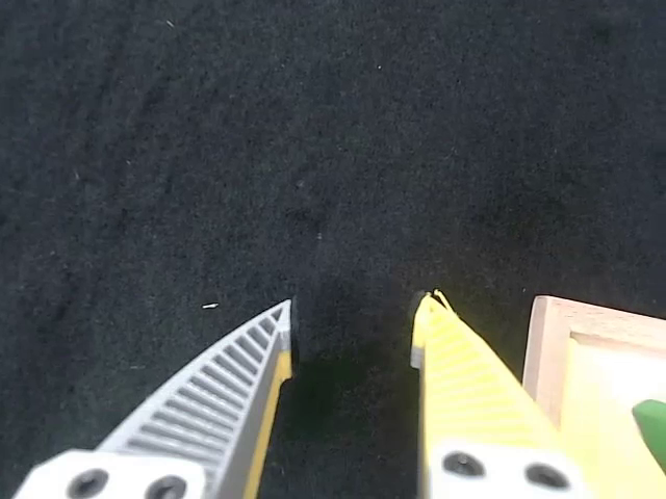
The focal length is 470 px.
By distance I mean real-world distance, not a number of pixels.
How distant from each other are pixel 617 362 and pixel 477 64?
0.112 metres

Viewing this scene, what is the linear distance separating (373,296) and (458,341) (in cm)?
4.0

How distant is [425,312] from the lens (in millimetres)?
131

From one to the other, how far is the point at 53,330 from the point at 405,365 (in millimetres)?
106

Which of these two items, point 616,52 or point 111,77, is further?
point 616,52

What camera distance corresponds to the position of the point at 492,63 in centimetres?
17.0

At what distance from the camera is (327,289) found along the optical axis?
15.1cm

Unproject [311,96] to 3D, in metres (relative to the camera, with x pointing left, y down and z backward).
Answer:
(0.003, -0.050, -0.159)

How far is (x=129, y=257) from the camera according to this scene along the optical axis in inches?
5.69

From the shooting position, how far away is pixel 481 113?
16.6 cm

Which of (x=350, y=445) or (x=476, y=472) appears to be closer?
(x=476, y=472)

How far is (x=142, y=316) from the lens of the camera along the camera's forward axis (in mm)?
142

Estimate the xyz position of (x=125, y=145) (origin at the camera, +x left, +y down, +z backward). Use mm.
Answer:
(62, -31, -149)

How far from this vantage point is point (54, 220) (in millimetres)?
143

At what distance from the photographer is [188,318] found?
0.473ft

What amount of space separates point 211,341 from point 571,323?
0.379ft

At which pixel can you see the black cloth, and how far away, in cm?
(312, 125), 15.8 cm
